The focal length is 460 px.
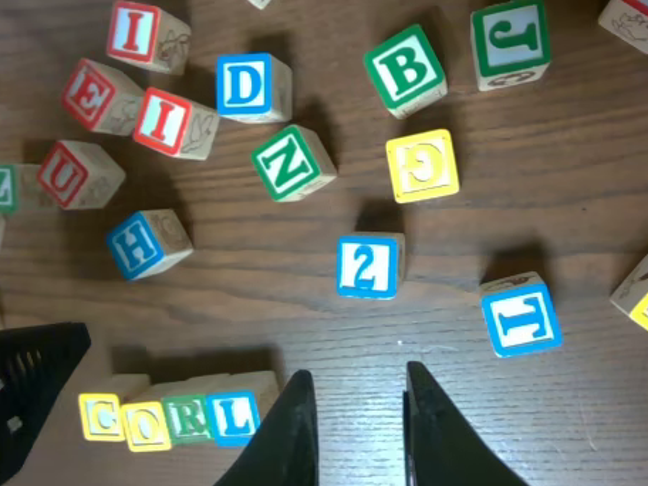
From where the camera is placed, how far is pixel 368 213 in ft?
0.83

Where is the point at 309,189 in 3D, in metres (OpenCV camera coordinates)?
(-0.007, -0.028, 0.244)

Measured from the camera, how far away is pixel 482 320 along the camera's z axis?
23.9cm

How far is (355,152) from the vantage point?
250 millimetres

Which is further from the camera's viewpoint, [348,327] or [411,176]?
[348,327]

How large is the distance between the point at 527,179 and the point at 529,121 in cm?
2.9

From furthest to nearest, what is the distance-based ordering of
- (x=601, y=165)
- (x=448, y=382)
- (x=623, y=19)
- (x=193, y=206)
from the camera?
(x=193, y=206)
(x=448, y=382)
(x=601, y=165)
(x=623, y=19)

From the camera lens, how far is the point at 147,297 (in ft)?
0.99

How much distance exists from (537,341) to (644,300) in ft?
0.15

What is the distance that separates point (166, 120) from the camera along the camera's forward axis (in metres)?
0.25

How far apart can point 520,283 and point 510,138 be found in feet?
0.24

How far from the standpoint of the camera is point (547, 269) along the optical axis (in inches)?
8.95

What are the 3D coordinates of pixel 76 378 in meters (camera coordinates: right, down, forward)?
(-0.170, 0.093, 0.325)

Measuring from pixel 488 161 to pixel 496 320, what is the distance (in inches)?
3.17

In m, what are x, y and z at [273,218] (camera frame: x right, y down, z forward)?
(-0.029, -0.014, 0.269)

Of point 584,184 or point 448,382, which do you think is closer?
point 584,184

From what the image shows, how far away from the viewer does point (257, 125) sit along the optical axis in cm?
26.5

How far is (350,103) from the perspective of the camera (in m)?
0.25

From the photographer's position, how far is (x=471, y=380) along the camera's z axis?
24.5 cm

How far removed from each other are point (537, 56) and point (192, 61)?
190 mm

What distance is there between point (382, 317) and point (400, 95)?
118 mm

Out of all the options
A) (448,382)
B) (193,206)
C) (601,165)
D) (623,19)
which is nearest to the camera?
(623,19)

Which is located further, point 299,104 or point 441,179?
point 299,104
